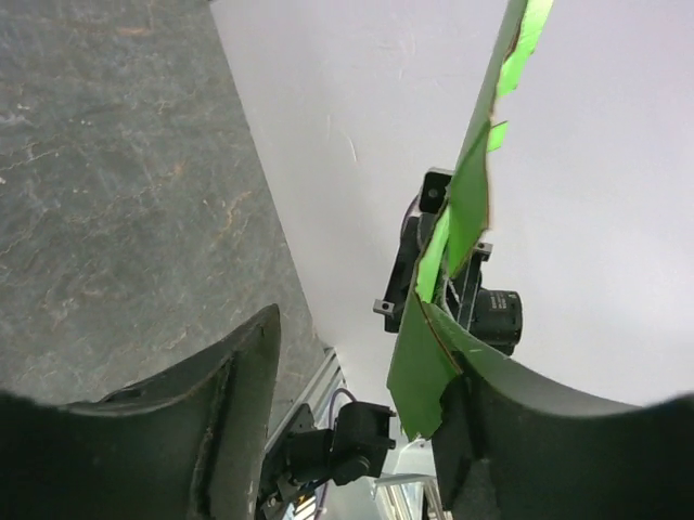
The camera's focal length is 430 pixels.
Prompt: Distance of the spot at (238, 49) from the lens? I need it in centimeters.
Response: 79.5

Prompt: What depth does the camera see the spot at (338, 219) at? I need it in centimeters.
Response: 81.2

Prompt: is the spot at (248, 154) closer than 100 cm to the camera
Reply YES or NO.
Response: YES

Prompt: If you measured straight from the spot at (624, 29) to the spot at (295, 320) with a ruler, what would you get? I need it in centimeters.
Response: 69.7

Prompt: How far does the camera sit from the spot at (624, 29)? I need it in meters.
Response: 0.647

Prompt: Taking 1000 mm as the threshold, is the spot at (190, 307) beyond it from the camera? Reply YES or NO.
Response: NO

